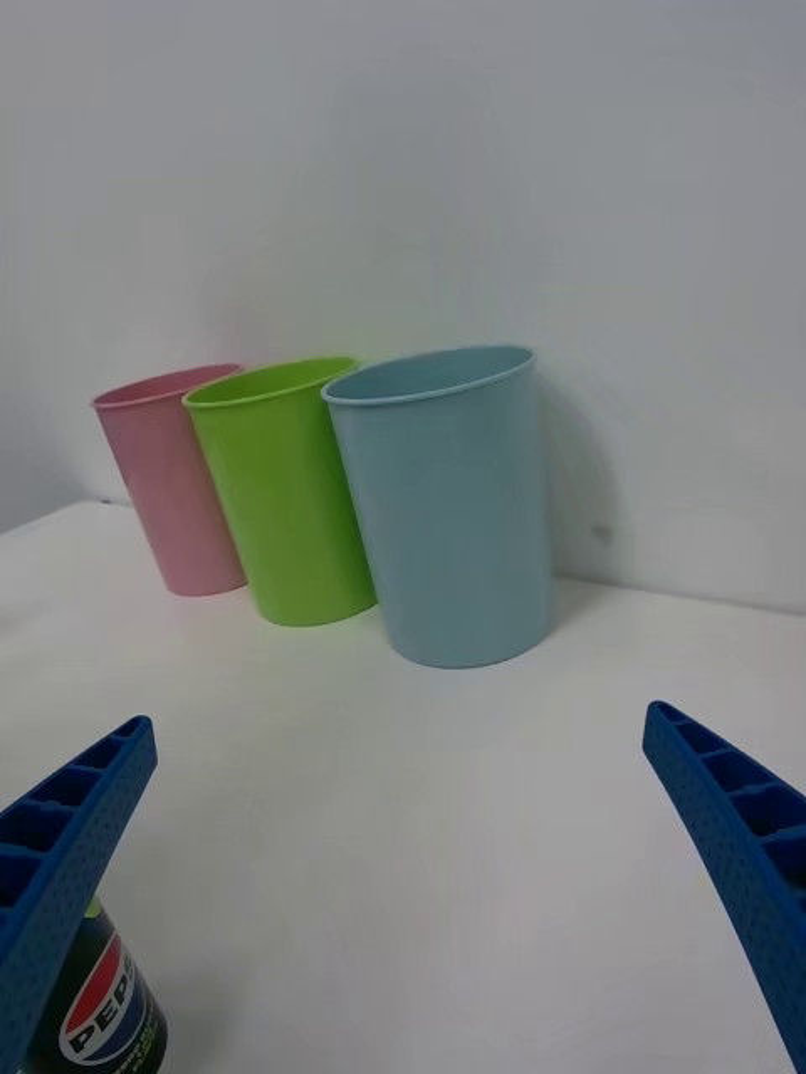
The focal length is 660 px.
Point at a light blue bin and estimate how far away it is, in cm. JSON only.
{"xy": [449, 500], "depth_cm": 46.4}
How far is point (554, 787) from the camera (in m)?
0.40
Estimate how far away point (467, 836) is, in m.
0.38
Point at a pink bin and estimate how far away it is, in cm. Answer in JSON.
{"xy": [168, 479], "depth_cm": 67.5}
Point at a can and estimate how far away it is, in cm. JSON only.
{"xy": [115, 1014], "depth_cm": 26.9}
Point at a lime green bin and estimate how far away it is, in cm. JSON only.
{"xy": [287, 489], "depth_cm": 57.4}
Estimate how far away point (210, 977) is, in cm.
32.8
